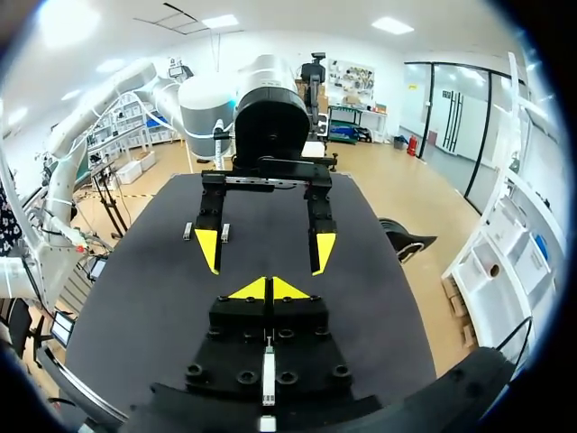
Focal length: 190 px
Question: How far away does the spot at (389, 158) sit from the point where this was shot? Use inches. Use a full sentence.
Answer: Looking through the camera, the spot at (389, 158) is about 118.0 inches away.

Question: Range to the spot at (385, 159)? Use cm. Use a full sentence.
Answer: The spot at (385, 159) lies at roughly 294.6 centimeters from the camera.

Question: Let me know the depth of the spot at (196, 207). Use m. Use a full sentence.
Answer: In this image, the depth of the spot at (196, 207) is roughly 0.502 meters.

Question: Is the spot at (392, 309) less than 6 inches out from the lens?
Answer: No

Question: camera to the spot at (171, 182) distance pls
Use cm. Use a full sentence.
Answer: The spot at (171, 182) sits 62.0 centimeters from the camera.

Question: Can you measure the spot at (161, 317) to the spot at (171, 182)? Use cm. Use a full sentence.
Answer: The estimated distance from the spot at (171, 182) to the spot at (161, 317) is 51.0 centimeters.

